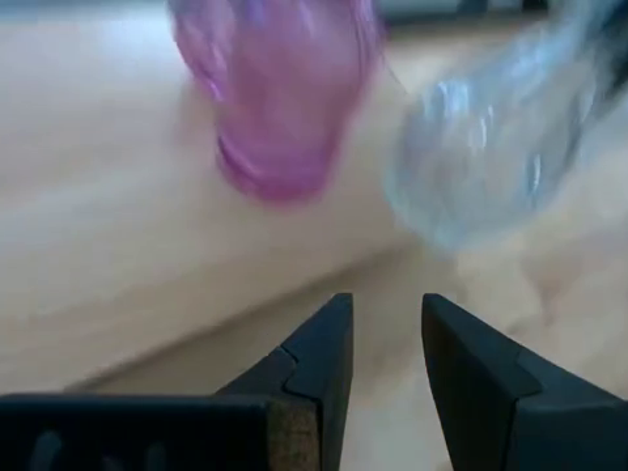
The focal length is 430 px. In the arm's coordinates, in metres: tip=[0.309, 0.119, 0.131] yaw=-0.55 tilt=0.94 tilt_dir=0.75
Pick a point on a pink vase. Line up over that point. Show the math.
Pink vase: at (304, 43)
Spot straight below the gripper: (303, 389)
Error right in the image ≈ -0.028 m
Error up in the image ≈ 0.106 m
Image right, in the arm's axes = (cos(yaw), sin(yaw)) = (cos(-0.55), sin(-0.55)) = (0.853, -0.523)
Image up, in the arm's axes = (-sin(yaw), cos(yaw)) = (0.523, 0.853)
Move = error right * image right + error up * image up = -0.028 * (0.853, -0.523) + 0.106 * (0.523, 0.853) = (0.032, 0.105) m
Goal = tip + move = (0.309, 0.119) + (0.032, 0.105) = (0.341, 0.224) m
Length of the move = sqrt(0.032^2 + 0.105^2) = 0.110 m
Lined up before moving (within 0.02 m)? 0.110 >= 0.02, so no
